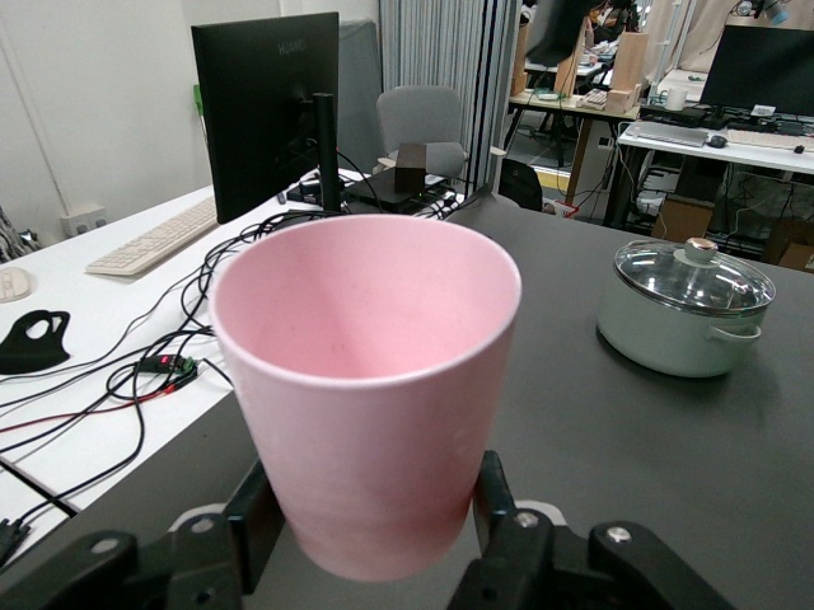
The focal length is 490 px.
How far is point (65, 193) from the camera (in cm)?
204.1
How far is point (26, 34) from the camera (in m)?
1.780
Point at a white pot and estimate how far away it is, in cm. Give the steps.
Position in the image: (663, 317)
Opposite edges: (662, 372), (707, 241)
Apparent size = √((707 − 662)² + (372 − 241)²) = 139 px
True size ≈ 21.6 cm
Distance = focal length × true size ÷ apparent size = 490 × 21.6 ÷ 139 = 76.1 cm
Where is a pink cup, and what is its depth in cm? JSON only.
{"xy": [363, 327], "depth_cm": 15.1}
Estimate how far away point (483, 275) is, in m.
0.126
